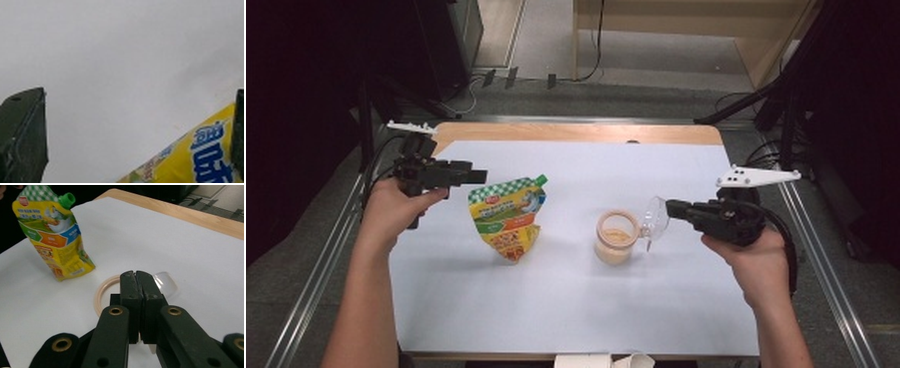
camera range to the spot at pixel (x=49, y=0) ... 361 mm.
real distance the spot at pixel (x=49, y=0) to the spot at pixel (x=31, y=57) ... 78 mm.
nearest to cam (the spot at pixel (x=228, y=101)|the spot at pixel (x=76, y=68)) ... The spot at pixel (x=76, y=68).
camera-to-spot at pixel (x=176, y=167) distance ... 192 mm.
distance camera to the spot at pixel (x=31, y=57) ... 315 mm.
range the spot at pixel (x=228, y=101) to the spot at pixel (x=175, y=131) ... 91 mm.
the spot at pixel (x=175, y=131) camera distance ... 339 mm.
